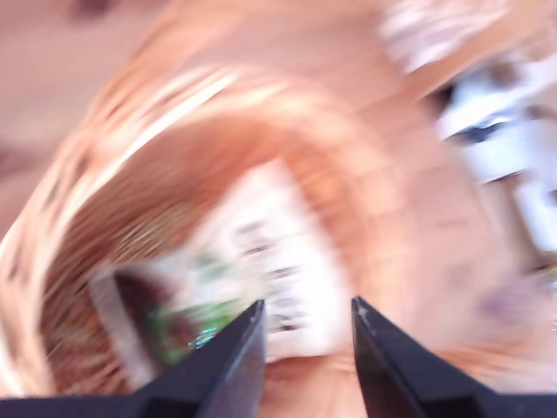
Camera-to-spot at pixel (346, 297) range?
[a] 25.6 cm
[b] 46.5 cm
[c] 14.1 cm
a

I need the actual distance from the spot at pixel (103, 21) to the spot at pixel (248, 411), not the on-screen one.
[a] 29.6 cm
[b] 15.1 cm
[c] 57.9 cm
a

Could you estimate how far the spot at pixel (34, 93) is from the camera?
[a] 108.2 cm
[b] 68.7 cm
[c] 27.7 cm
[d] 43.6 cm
c

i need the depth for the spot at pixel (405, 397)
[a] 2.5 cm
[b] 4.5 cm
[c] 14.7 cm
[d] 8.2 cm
d

